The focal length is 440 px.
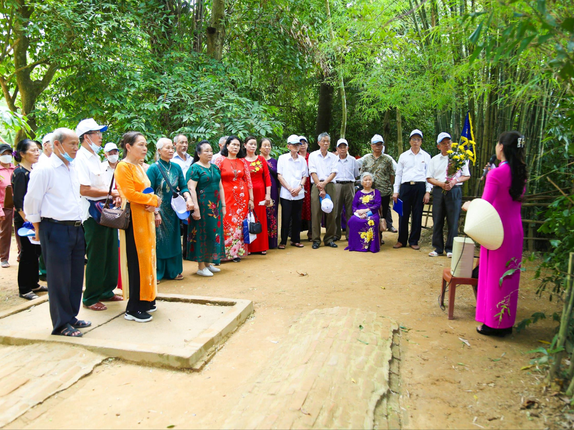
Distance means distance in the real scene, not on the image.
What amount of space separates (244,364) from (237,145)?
3.23 m

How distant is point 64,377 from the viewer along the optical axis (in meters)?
2.74

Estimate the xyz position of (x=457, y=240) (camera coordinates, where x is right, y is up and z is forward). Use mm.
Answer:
(1468, -223, 3826)

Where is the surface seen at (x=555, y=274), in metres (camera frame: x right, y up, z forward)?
(2.00, -0.45, 3.31)

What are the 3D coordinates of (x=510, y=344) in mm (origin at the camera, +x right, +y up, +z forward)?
(1687, -977, 3349)

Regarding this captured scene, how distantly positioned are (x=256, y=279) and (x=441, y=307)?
81.8 inches

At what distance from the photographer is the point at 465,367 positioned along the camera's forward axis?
299cm

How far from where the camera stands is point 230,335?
140 inches

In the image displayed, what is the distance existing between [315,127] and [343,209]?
233 inches

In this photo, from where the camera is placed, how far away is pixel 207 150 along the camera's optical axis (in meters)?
5.05

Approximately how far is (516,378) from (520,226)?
1.16 meters

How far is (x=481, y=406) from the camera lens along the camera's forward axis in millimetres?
2539

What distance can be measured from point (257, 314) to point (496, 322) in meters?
1.99

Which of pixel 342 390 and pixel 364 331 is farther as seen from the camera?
pixel 364 331

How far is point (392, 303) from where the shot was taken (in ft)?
14.2

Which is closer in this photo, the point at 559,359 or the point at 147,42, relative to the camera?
the point at 559,359

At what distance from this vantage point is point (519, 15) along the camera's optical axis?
202 cm

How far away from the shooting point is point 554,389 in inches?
102

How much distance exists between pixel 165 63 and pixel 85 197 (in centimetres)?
471

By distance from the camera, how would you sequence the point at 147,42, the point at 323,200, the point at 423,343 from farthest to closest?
the point at 147,42 → the point at 323,200 → the point at 423,343

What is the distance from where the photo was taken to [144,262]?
141 inches

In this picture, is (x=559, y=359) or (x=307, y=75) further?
(x=307, y=75)

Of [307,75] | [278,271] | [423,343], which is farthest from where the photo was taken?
[307,75]
